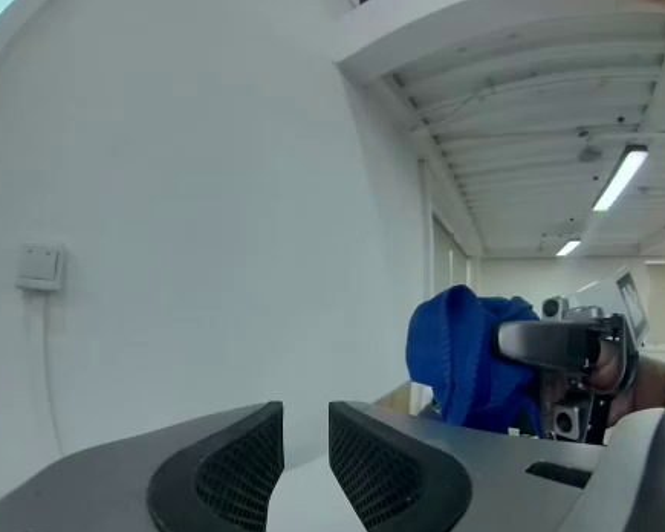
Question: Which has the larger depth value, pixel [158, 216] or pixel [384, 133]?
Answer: pixel [384, 133]

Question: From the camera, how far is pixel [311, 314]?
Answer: approx. 747 millimeters

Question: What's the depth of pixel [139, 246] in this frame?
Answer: approx. 376 millimeters

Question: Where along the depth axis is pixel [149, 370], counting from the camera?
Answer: approx. 359 millimeters

